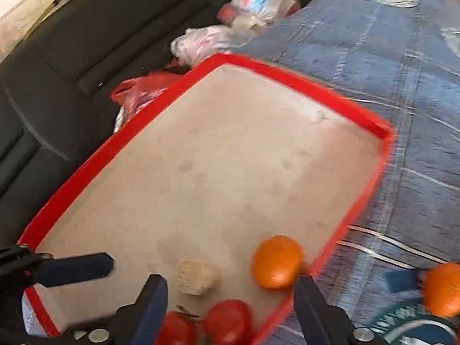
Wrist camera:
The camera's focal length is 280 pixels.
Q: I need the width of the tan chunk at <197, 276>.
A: about 3cm
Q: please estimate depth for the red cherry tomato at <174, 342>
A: about 15cm
